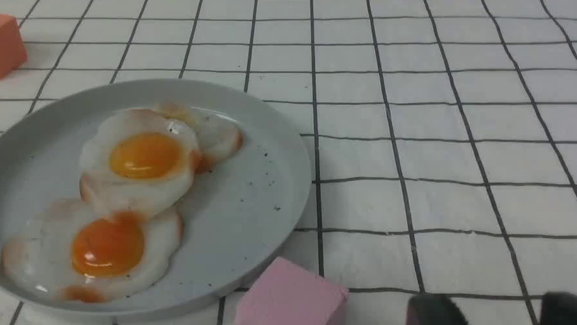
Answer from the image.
(1) What is the depth value of the surface at column 297, row 34?
Solution: ~18.8 inches
(2) What is the depth value of the surface at column 569, row 143?
Solution: ~14.5 inches
(3) What is the depth value of the surface at column 174, row 2?
Solution: ~20.6 inches
(4) What is the depth value of the surface at column 273, row 143?
Solution: ~14.2 inches
(5) What is the depth value of the surface at column 205, row 98?
Solution: ~15.1 inches
